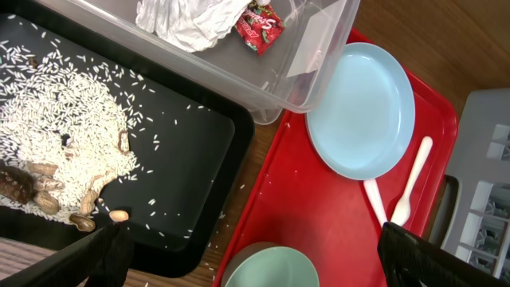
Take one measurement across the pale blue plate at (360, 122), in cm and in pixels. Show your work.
Physical span ≈ 18.2 cm
Opposite edges: (334, 170), (396, 60)
Apparent span = √((396 - 334)² + (170 - 60)²) = 126 px
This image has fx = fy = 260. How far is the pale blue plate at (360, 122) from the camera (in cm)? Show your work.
Distance from the camera = focal length × physical span / apparent span = 260 × 18.2 / 126 = 37.6 cm
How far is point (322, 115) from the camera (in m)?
0.345
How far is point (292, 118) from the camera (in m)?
0.333
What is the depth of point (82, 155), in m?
0.253
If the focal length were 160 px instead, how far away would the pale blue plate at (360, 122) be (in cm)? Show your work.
Distance from the camera = focal length × physical span / apparent span = 160 × 18.2 / 126 = 23.1 cm
